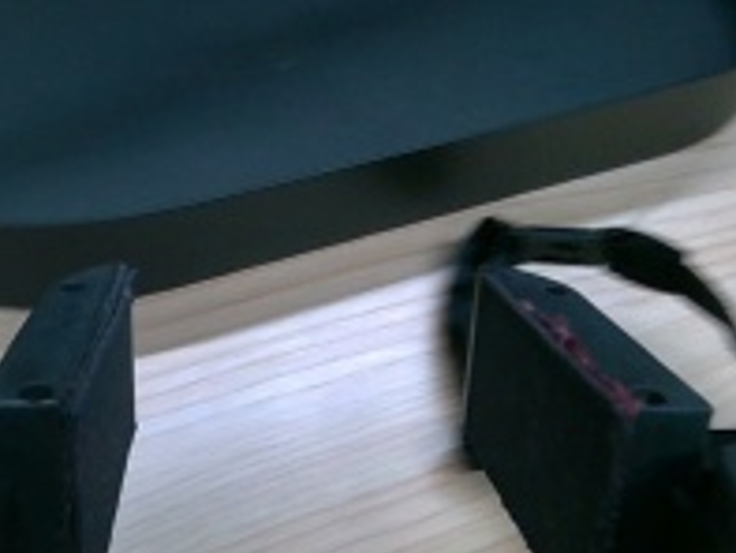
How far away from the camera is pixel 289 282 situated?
0.18m

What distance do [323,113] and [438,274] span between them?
0.05 metres

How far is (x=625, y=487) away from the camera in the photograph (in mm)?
77

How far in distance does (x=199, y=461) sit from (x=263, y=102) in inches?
3.84

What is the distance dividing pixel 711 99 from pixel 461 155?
0.241ft

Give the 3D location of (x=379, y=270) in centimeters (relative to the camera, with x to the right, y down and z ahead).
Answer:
(0.2, -0.1, 18.9)

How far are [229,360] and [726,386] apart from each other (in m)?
0.11

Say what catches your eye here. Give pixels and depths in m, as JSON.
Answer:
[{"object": "strap", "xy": [666, 274], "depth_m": 0.198}]

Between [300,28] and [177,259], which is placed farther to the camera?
[300,28]

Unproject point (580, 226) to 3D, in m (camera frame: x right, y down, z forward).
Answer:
(0.050, -0.012, 0.210)

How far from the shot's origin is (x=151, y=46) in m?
0.21

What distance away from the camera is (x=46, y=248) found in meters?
0.14

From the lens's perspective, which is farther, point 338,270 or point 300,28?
point 300,28

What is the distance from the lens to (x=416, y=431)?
0.550 ft

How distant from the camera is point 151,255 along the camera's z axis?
15.8 centimetres

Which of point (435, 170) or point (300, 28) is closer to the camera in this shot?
point (435, 170)

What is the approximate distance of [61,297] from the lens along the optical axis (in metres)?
0.09

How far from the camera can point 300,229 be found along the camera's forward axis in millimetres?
176
